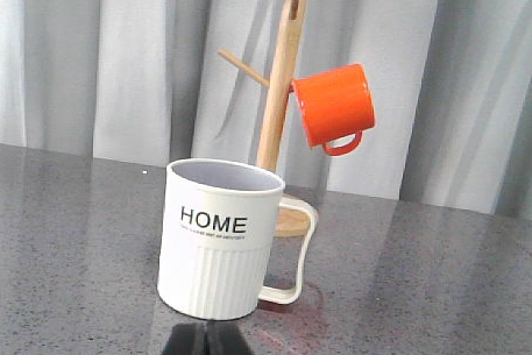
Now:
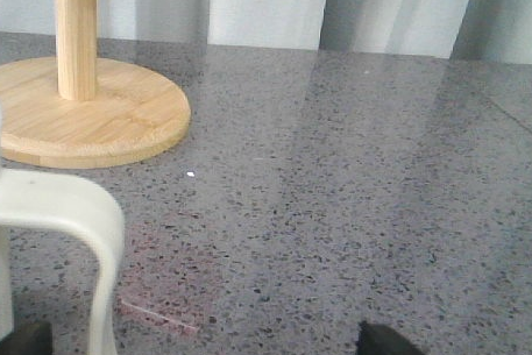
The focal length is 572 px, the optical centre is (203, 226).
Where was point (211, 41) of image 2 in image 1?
[328, 188]
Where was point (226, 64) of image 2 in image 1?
[338, 200]
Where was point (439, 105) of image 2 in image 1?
[474, 233]
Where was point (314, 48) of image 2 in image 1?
[396, 199]
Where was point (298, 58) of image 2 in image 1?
[385, 201]
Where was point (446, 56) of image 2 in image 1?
[488, 212]
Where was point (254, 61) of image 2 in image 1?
[356, 200]
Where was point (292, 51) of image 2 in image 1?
[381, 198]
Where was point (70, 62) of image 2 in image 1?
hidden
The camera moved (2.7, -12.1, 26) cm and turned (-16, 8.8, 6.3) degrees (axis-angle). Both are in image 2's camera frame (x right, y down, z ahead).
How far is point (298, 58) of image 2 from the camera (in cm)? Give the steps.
Same point in image 1: (385, 201)
Lens distortion: small
Without the rotation = (385, 201) rotated by (16, -8.8, -6.3) degrees = (286, 23)
Shift in y = 23 − 58 = -35 px
Pixels from centre = 23 − 226 = -203 px
Depth = (focal length × move down − pixels from centre × move ahead) / shift = (572 × (-12.1) − (-203) × 26) / (-35) = (-6921.2 − (-5278)) / (-35) = -1643.2 / (-35) = 46.9 cm
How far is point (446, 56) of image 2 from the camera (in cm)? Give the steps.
Same point in image 1: (488, 212)
Lens distortion: small
Without the rotation = (488, 212) rotated by (16, -8.8, -6.3) degrees = (385, 26)
Shift in x = 385 − 446 = -61 px
Pixels from centre = 385 − 203 = 182 px
Depth = (focal length × move right − pixels from centre × move ahead) / shift = (572 × 2.7 − 182 × 26) / (-61) = (1544.4 − 4732) / (-61) = -3187.6 / (-61) = 52.3 cm
